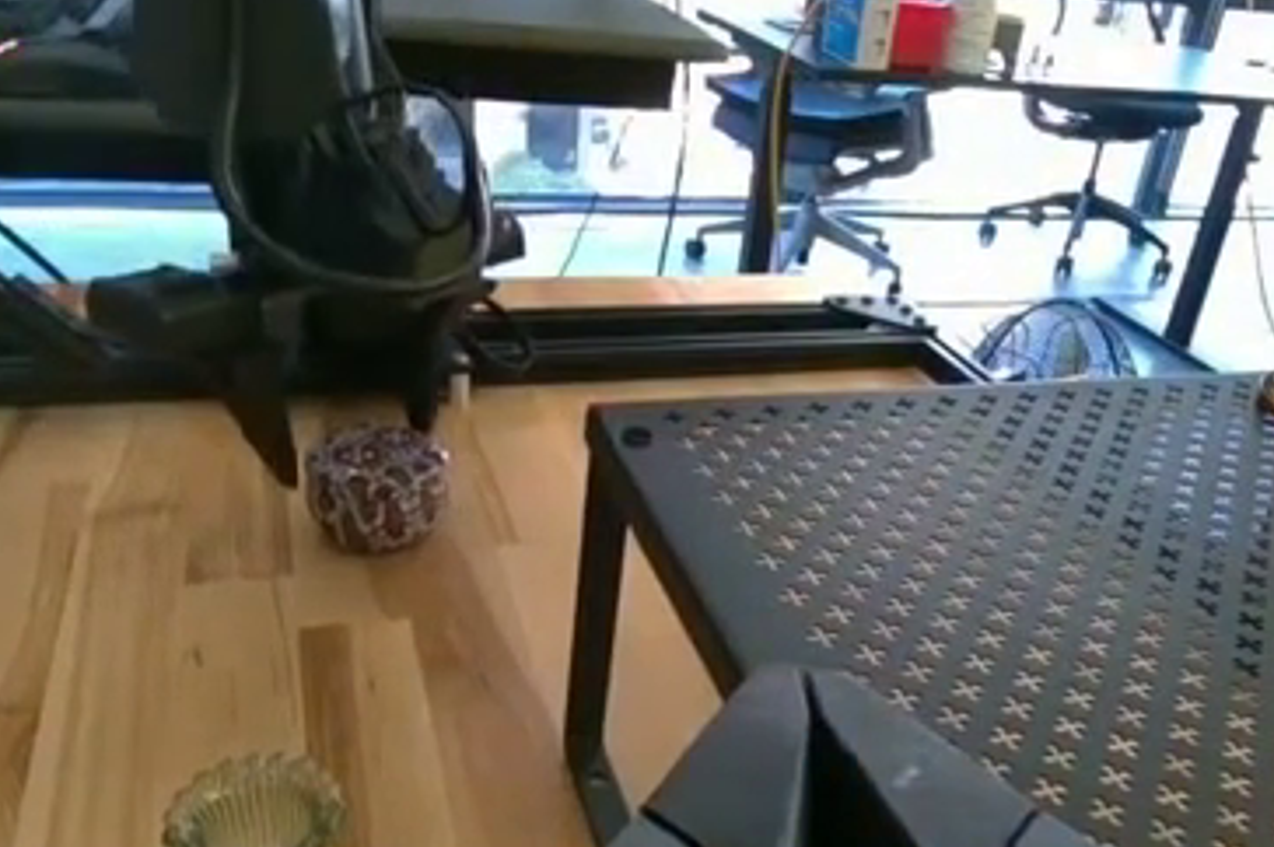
Q: Estimate depth: the dark patterned cup located at (383, 463). I need it in inches. Round it. Answer in JSON.
A: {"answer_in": 19}
